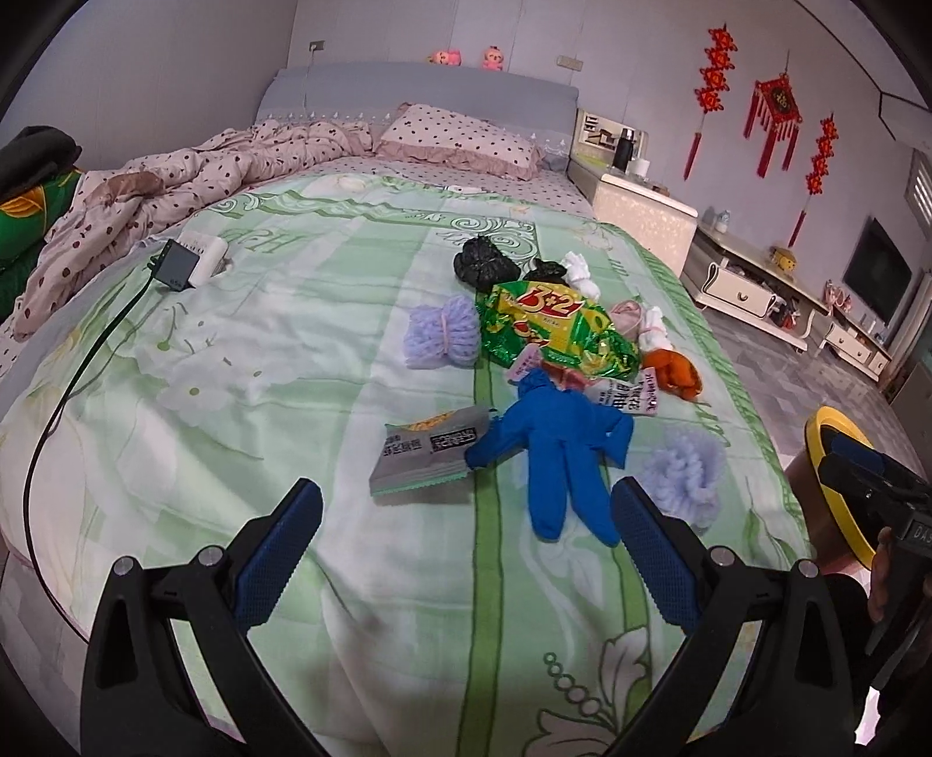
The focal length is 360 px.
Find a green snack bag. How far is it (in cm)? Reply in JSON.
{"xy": [553, 329], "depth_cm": 36.0}
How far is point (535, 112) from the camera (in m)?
1.592
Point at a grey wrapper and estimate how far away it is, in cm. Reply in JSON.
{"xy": [428, 451], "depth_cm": 19.1}
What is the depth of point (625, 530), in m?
0.097
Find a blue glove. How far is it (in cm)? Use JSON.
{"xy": [559, 448], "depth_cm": 23.2}
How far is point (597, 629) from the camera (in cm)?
15.0
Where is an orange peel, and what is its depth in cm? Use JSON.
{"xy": [675, 372], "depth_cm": 32.0}
